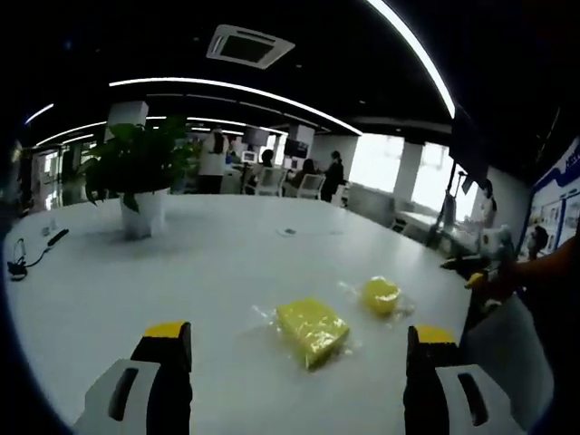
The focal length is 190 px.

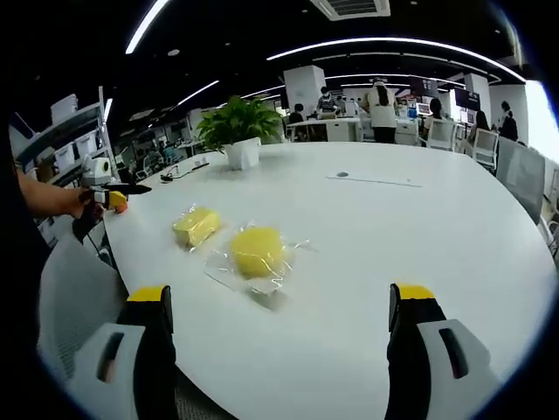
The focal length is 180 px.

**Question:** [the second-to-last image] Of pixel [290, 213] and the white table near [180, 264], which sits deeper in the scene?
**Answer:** pixel [290, 213]

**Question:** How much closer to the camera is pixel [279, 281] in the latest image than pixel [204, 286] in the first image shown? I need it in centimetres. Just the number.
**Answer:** 6.6

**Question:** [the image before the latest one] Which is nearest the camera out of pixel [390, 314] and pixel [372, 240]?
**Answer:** pixel [390, 314]

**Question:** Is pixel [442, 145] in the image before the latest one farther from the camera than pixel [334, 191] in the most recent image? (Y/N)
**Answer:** Y

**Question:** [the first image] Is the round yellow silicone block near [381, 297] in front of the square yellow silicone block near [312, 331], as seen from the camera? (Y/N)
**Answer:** N

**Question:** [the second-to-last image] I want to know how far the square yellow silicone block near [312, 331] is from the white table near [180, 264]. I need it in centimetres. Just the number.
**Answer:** 29.9

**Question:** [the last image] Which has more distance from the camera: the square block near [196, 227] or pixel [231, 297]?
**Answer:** square block near [196, 227]

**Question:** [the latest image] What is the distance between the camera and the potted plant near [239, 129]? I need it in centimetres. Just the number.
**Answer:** 69.9

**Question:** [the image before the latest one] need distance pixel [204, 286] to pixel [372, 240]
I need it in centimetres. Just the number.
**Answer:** 66.7

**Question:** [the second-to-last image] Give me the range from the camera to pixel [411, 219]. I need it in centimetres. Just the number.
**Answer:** 211.5

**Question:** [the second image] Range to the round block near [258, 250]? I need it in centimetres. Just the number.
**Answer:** 25.0

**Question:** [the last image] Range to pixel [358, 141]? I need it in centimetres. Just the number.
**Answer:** 299.2

